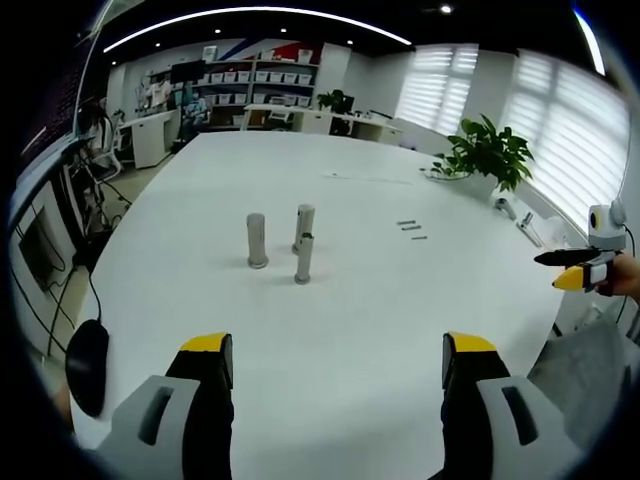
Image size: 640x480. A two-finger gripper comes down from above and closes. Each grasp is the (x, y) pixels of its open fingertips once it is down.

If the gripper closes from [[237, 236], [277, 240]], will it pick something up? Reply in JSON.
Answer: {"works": true}

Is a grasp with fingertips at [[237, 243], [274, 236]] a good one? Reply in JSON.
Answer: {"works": true}

